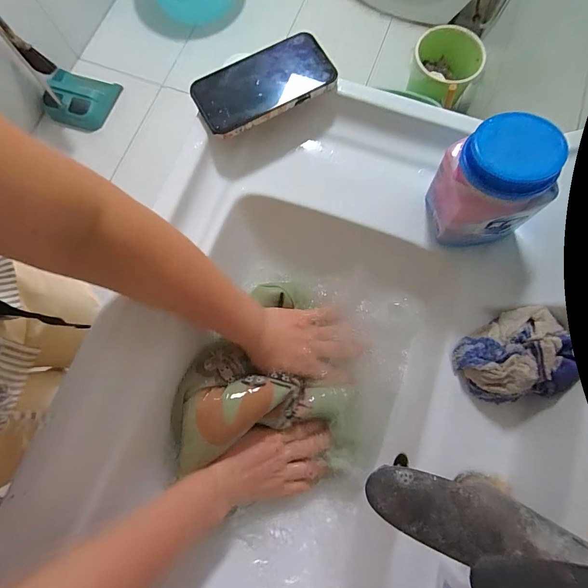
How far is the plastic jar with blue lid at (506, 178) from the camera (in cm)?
33.8
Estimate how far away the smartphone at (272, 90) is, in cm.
40.8
